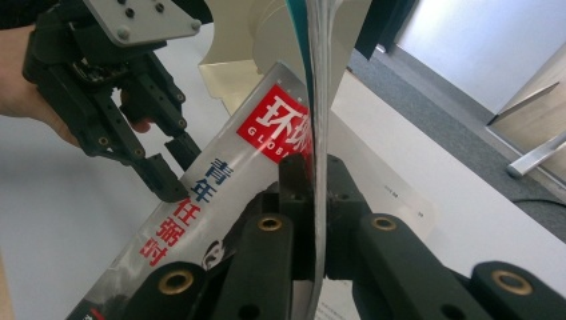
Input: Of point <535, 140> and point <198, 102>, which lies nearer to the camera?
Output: Point <198, 102> is closer.
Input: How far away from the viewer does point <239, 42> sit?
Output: It's 45.1 centimeters away.
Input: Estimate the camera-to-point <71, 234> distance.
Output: Looks like 27.0 centimeters.
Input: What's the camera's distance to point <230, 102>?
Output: Estimated at 41.8 centimeters.
